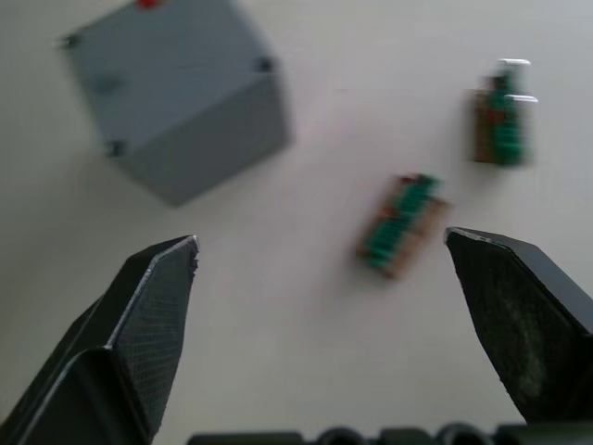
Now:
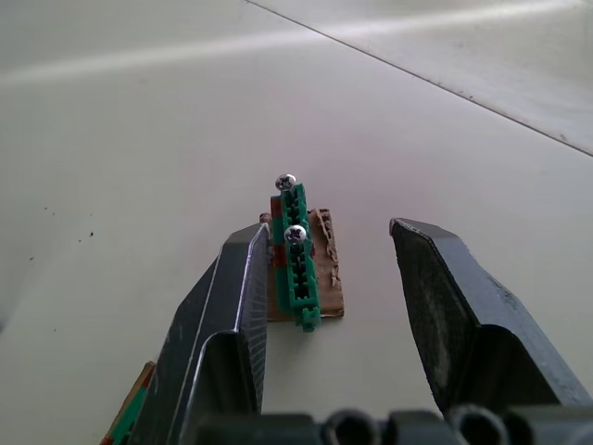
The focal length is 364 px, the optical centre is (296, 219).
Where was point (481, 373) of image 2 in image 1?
on the gripper
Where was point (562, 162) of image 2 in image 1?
out of view
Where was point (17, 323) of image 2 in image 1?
[301, 139]
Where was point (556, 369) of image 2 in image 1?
out of view
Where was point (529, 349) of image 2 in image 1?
on the gripper
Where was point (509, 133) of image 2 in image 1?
out of view
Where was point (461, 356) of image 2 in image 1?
on the gripper
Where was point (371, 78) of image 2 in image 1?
out of view
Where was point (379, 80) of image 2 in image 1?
out of view
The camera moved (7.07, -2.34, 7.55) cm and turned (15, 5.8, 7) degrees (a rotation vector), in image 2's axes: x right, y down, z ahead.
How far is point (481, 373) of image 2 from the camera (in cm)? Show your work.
Same point in image 1: it moves with the camera, so can't triangulate
Depth by eye ≈ 6.1 cm
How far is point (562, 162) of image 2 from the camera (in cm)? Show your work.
Same point in image 1: out of view, so can't triangulate
Depth by eye ≈ 13.1 cm
